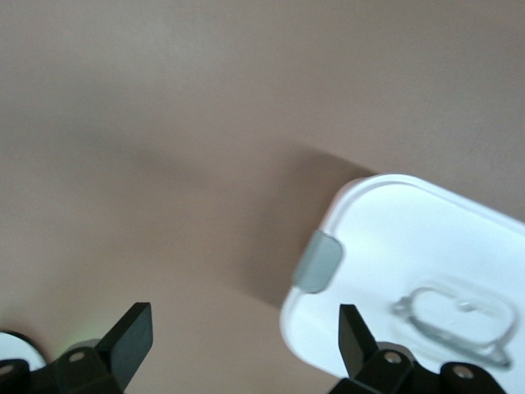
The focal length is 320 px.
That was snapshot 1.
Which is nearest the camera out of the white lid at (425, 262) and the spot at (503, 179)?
The white lid at (425, 262).
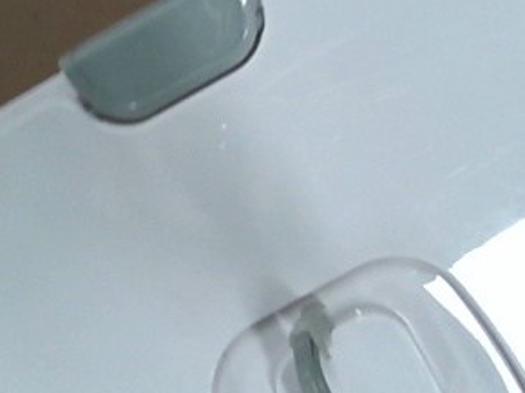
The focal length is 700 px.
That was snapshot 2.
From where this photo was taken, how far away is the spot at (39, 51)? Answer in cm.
Around 37.4 centimetres.
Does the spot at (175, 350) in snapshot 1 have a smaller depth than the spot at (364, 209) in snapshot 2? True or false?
False.
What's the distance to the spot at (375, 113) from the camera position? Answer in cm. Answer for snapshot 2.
Around 22.1 centimetres.
